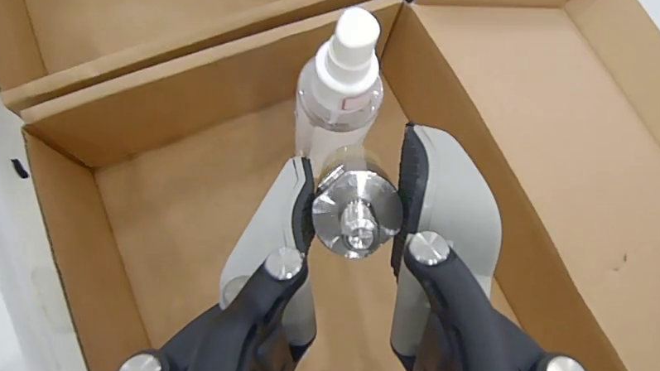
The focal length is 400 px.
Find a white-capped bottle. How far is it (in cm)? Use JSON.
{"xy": [338, 92], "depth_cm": 16.3}
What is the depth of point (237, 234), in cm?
24.7
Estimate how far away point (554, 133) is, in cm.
25.5
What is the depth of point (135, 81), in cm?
19.9
